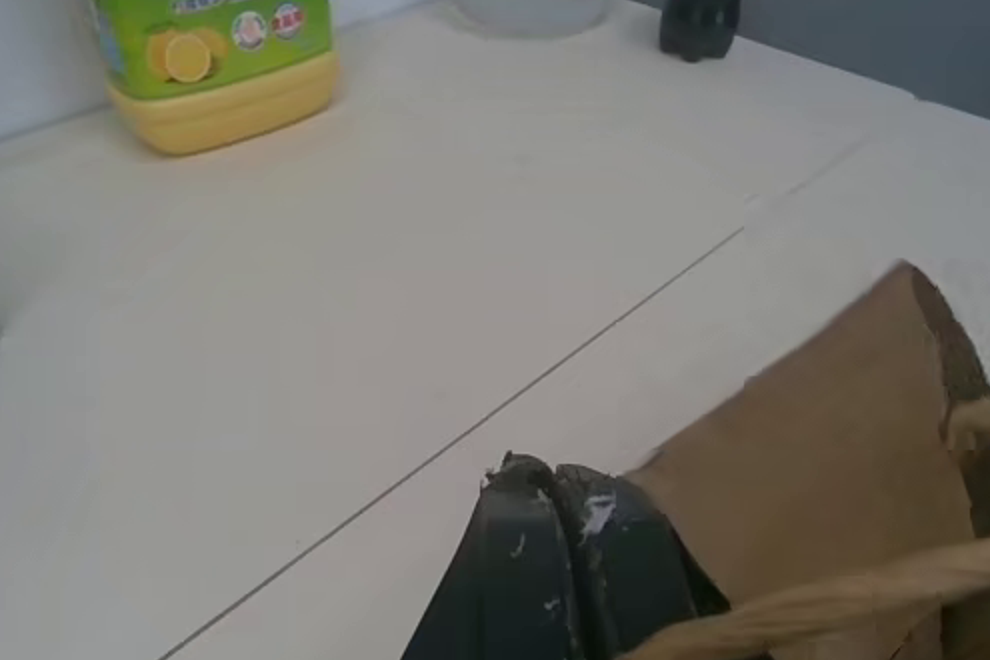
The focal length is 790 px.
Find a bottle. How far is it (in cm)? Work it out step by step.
Pixel: (215, 27)
Endpoints: (100, 49), (330, 20)
Size in pixels = sqrt((330 - 100)**2 + (49 - 20)**2) = 232 px
Real size ~ 14.6 cm
Depth = focal length * real size / size in pixels = 790 * 14.6 / 232 = 49.7 cm
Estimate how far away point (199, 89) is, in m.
0.496
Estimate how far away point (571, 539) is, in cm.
7.4
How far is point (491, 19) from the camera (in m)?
0.681
